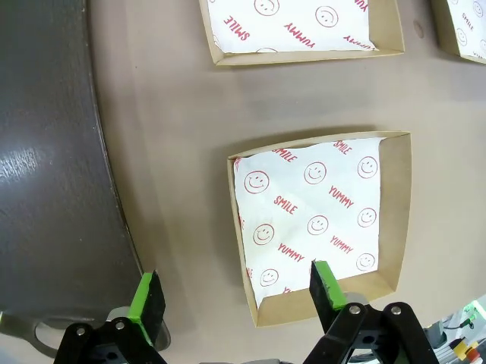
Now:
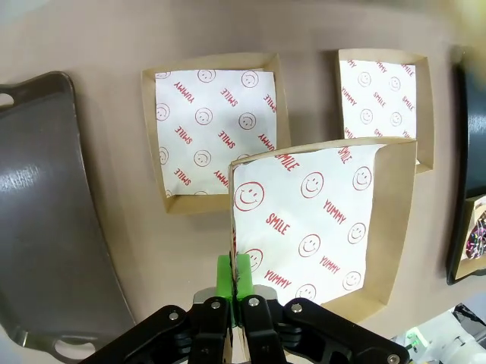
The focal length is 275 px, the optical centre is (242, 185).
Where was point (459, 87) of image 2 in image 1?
out of view
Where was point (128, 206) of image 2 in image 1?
[146, 79]
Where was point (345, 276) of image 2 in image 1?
moved
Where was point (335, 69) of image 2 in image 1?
out of view
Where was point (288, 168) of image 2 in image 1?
moved
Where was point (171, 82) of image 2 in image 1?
out of view
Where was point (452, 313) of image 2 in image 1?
out of view
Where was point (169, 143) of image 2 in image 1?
out of view
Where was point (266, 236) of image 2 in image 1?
moved
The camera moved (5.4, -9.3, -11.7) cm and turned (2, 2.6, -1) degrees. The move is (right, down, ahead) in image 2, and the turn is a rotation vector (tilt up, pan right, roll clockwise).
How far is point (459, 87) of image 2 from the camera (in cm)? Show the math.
Match in image 1: out of view, so can't triangulate
Estimated depth ≈ 29.2 cm
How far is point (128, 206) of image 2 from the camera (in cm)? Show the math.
Match in image 1: (146, 79)
Lens distortion: too large to triangulate
Estimated depth ≈ 29.0 cm
